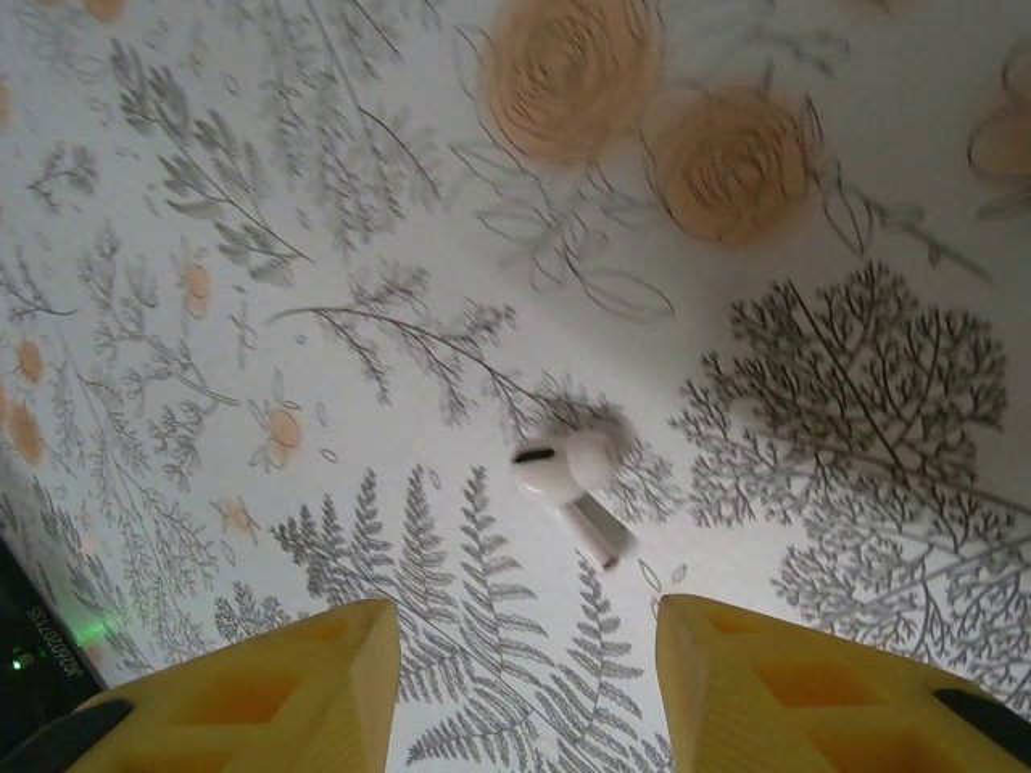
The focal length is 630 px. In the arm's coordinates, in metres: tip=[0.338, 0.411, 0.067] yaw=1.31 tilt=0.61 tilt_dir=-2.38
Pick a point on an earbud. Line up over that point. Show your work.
Earbud: at (563, 471)
Spot straight below the gripper: (644, 523)
Offset right in the picture ≈ -0.014 m
Offset up in the picture ≈ 0.013 m
Picture right, in the arm's axes = (cos(yaw), sin(yaw)) = (cos(1.31), sin(1.31)) = (0.258, 0.966)
Picture up, in the arm's axes = (-sin(yaw), cos(yaw)) = (-0.966, 0.258)
Move = offset right × picture right + offset up × picture up = -0.014 × (0.258, 0.966) + 0.013 × (-0.966, 0.258) = (-0.016, -0.010) m
Goal = tip + move = (0.338, 0.411) + (-0.016, -0.010) = (0.322, 0.401) m
Distance to move = √((-0.016)² + (-0.010)²) = 0.019 m
Already lined up (within 0.02 m)? 0.019 < 0.02, so yes
